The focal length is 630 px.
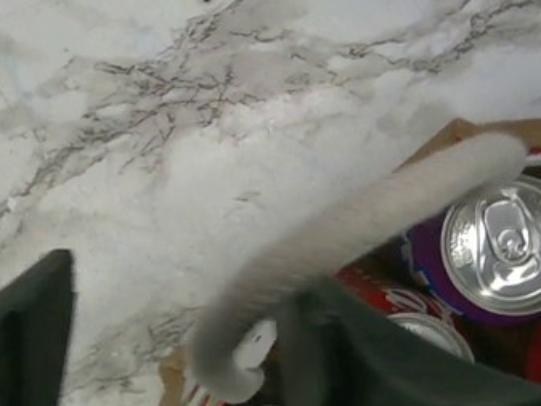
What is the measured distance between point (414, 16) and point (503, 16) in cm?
5.0

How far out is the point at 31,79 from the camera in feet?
1.16

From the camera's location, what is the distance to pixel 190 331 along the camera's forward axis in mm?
363

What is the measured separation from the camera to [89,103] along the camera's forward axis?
14.02 inches

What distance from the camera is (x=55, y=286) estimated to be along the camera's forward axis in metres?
0.12

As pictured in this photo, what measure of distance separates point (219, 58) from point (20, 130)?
0.404 ft

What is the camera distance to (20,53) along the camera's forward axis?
13.89 inches

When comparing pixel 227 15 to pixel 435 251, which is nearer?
pixel 435 251

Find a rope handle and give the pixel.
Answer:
(376,215)

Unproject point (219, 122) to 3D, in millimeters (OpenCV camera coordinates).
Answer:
(-30, -46, 361)

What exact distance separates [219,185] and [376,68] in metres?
0.11

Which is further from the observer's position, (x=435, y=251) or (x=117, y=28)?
(x=117, y=28)

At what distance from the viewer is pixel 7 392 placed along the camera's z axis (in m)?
0.09

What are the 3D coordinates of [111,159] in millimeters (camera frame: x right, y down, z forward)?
(-92, -25, 358)

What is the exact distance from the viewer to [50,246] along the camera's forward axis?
357mm

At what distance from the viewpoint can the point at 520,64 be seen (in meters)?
0.37

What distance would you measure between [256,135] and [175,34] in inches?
2.93

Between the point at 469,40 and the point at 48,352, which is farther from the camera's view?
the point at 469,40
